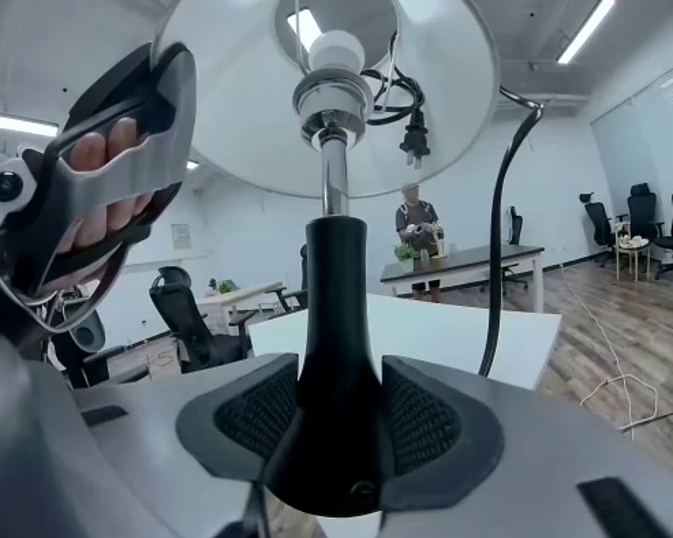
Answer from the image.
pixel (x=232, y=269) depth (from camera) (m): 4.5
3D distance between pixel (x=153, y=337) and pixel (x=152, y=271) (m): 1.4
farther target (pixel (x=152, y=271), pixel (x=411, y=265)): pixel (x=152, y=271)
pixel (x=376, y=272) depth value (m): 3.4
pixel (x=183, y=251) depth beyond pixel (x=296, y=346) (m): 3.4
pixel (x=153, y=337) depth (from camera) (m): 3.4
